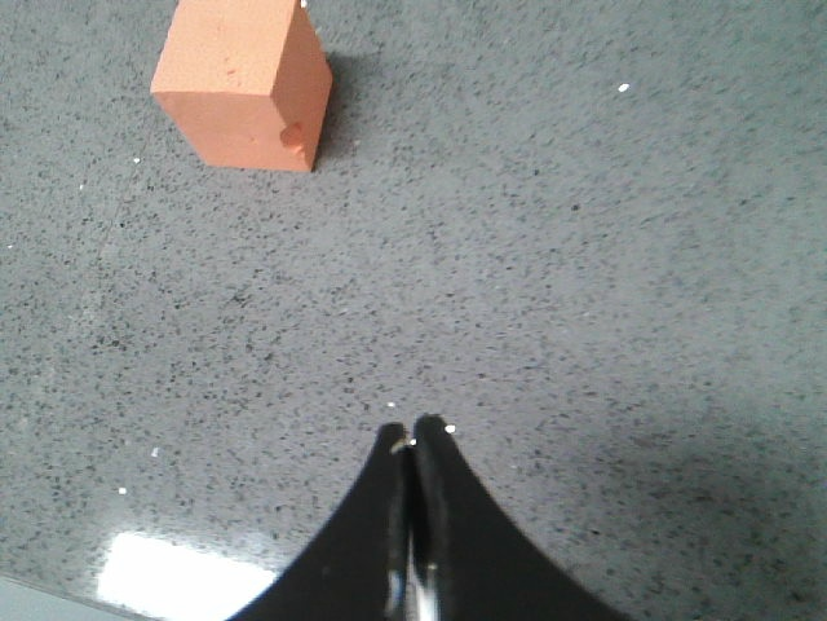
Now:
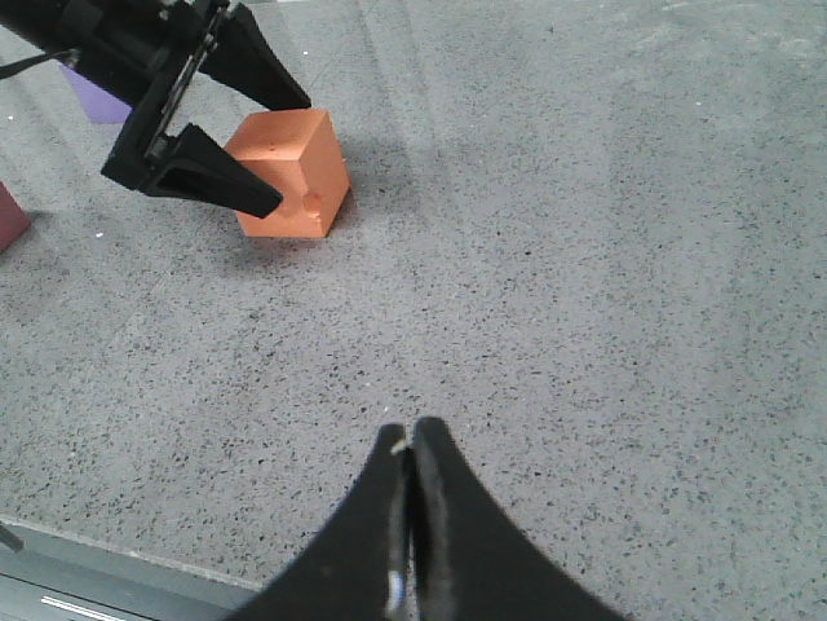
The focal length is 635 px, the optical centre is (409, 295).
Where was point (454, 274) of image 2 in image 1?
[483, 240]
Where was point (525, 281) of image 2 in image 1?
[573, 253]
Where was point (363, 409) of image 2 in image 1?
hidden
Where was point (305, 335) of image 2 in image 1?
[307, 330]
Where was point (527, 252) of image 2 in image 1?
[575, 207]
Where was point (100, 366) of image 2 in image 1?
[62, 369]
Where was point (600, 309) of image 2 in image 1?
[666, 301]
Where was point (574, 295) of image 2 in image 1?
[635, 278]
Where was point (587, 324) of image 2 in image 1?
[649, 320]
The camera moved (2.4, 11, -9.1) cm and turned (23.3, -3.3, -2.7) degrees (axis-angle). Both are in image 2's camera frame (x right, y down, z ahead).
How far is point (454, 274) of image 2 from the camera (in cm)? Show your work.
Same point in image 1: (483, 240)
Lens distortion: small
Corrected for the turn = (483, 240) rotated by (-23.3, 3.3, 2.7) degrees = (522, 511)
Parallax in y = 511 - 274 = 237 px
Pixels from centre = 511 - 295 = 216 px
Depth = (focal length × move down - pixels from centre × move ahead) / parallax = (635 × 11 - 216 × (-9.1)) / 237 = (6985 - (-1965.6)) / 237 = 8950.6 / 237 = 37.8 cm
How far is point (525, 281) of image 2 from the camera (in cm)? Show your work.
Same point in image 1: (573, 253)
Lens distortion: small
Corrected for the turn = (573, 253) rotated by (-23.3, 3.3, 2.7) degrees = (620, 531)
Parallax in y = 531 - 281 = 250 px
Pixels from centre = 531 - 295 = 236 px
Depth = (focal length × move down - pixels from centre × move ahead) / parallax = (635 × 11 - 236 × (-9.1)) / 250 = (6985 - (-2147.6)) / 250 = 9132.6 / 250 = 36.5 cm
